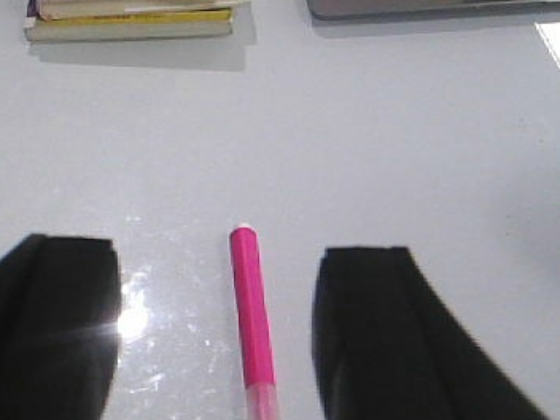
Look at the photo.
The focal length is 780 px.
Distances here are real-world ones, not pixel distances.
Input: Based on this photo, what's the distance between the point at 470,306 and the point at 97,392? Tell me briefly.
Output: I'd say 376mm.
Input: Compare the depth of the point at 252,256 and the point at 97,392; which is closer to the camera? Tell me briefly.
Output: Looks like the point at 97,392.
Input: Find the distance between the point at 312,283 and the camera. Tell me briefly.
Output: Somewhere near 449mm.
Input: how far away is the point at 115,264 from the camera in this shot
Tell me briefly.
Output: It's 112mm away.
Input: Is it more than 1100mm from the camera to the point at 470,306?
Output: No.
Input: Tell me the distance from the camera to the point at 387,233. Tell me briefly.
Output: Its depth is about 473mm.
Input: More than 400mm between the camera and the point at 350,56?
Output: Yes.
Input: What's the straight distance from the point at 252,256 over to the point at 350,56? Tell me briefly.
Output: 200mm
